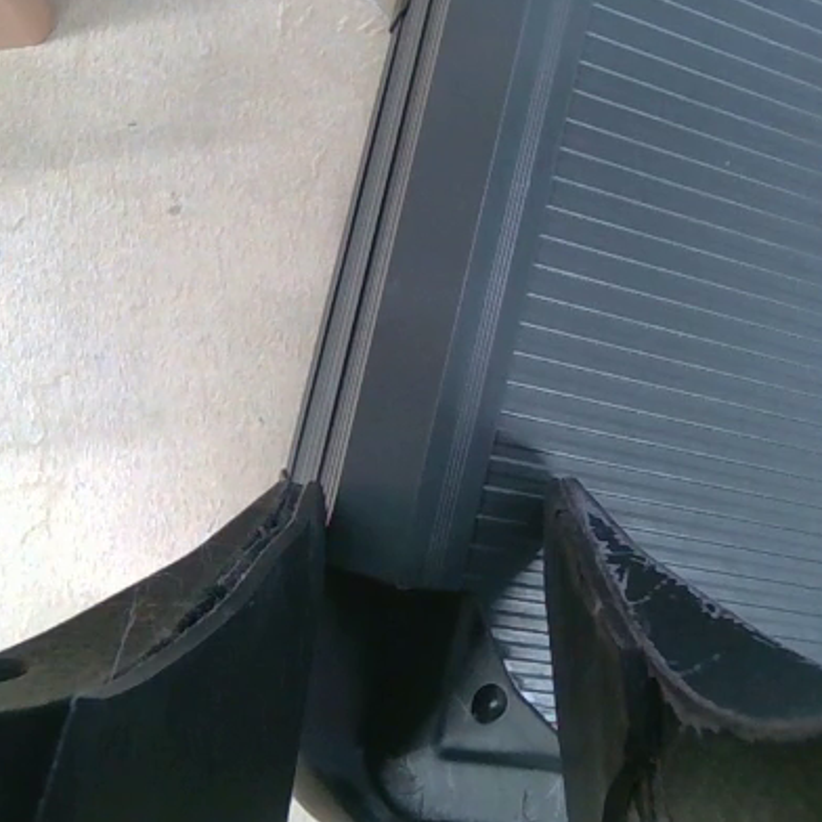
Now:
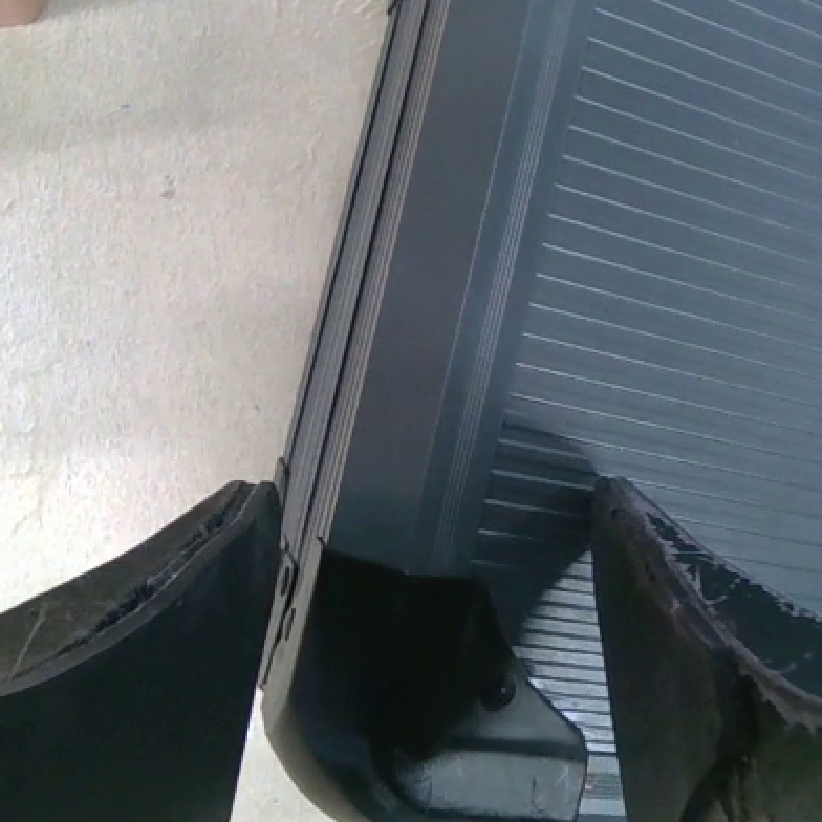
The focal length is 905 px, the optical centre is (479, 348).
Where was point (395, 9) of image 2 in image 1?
[396, 28]
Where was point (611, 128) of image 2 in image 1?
[602, 149]
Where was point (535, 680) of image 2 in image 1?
[527, 693]
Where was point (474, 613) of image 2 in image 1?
[464, 626]
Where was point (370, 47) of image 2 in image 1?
[373, 64]
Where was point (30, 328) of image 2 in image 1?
[39, 341]
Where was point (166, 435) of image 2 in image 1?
[172, 446]
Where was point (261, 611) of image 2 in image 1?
on the gripper
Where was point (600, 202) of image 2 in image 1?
[592, 222]
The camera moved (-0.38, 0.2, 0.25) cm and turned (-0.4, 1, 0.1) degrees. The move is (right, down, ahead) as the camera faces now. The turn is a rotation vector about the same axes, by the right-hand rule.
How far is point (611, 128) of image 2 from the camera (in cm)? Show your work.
In image 1: (602, 149)
Lens distortion: small
Without the rotation = (602, 149) rotated by (0.4, -1, -0.1) degrees = (586, 143)
Disparity in x = 586 - 611 = -25 px
Pixels from centre = 586 - 479 = 107 px
Depth = (focal length * move right - pixels from centre * move ahead) / disparity = (905 * (-0.38) - 107 * 0.25) / (-25) = (-343.9 - 26.75) / (-25) = -370.65 / (-25) = 14.8 cm
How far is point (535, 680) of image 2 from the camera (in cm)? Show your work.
In image 1: (527, 693)
Lens distortion: small
Without the rotation = (527, 693) rotated by (0.4, -1, -0.1) degrees = (512, 685)
Disparity in x = 512 - 535 = -23 px
Pixels from centre = 512 - 479 = 33 px
Depth = (focal length * move right - pixels from centre * move ahead) / disparity = (905 * (-0.38) - 33 * 0.25) / (-23) = (-343.9 - 8.25) / (-23) = -352.15 / (-23) = 15.3 cm
